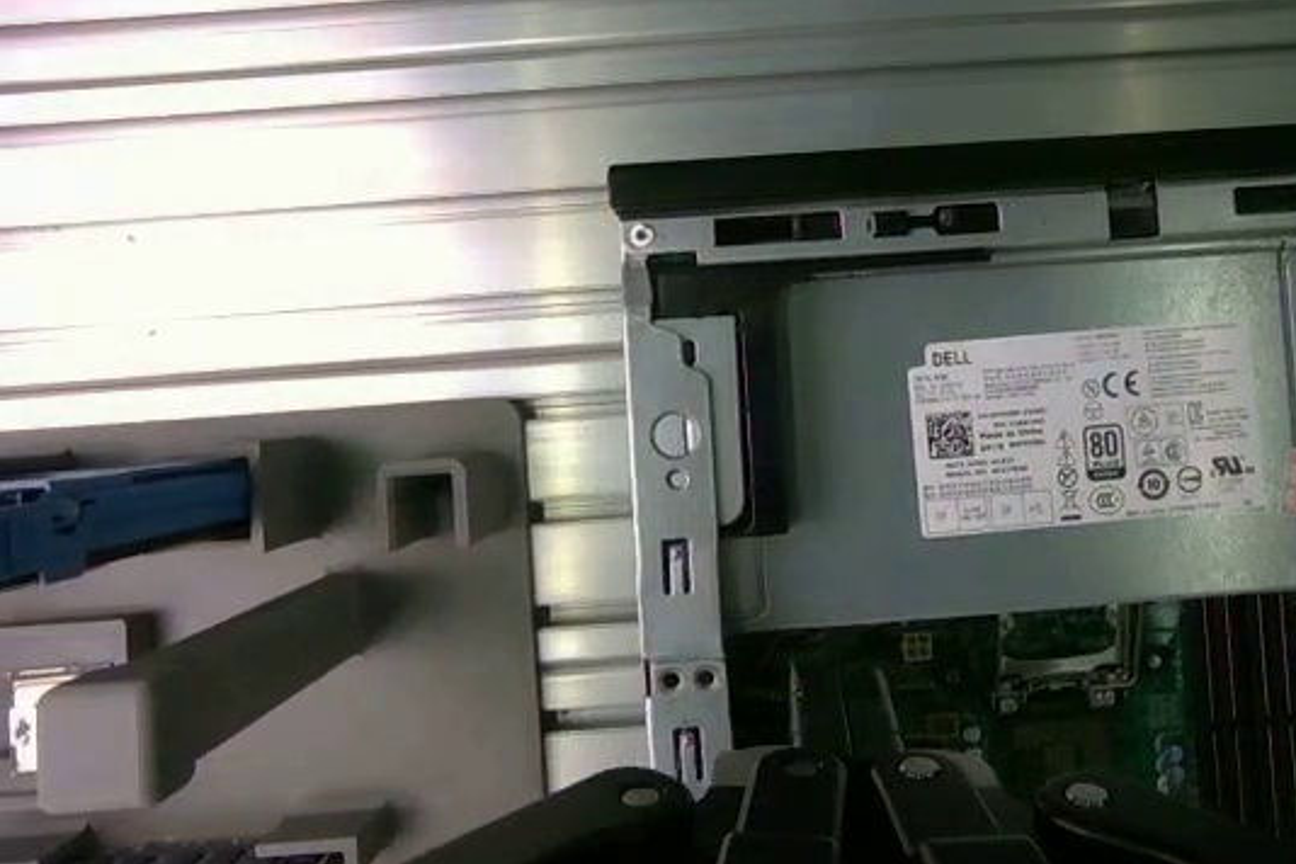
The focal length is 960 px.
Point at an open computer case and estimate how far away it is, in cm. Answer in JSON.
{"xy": [969, 188], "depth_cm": 20.4}
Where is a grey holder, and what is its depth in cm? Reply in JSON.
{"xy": [365, 663], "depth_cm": 35.9}
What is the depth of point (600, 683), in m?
0.364
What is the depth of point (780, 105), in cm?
37.6
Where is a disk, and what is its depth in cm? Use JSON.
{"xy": [108, 513], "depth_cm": 25.3}
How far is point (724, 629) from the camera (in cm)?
20.1
